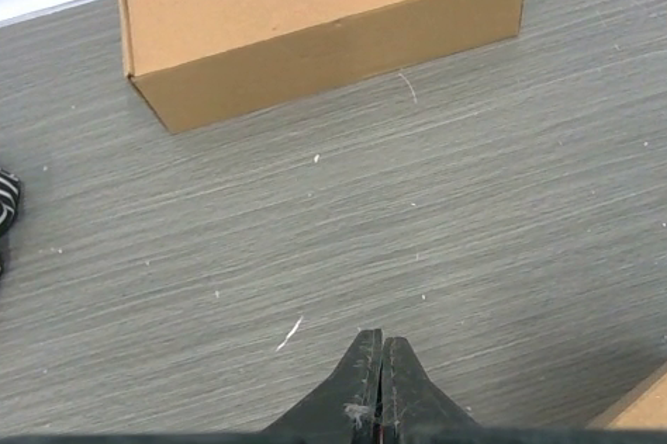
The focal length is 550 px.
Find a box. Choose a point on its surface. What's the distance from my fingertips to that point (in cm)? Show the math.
Where the fingertips would meet: pixel (376, 342), depth ≈ 14.9 cm
Box: pixel (238, 27), depth ≈ 34.4 cm
Forward = object depth - fingertip depth = 34.4 - 14.9 = 19.5 cm
Right of the fingertips ≈ -9.0 cm
Down from the fingertips ≈ -17.5 cm
Distance = √(forward² + right² + down²) = √(19.5² + (-9.0)² + (-17.5)²) = 27.7 cm
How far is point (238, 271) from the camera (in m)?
0.350
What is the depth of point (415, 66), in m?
0.393
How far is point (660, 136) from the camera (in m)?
0.352
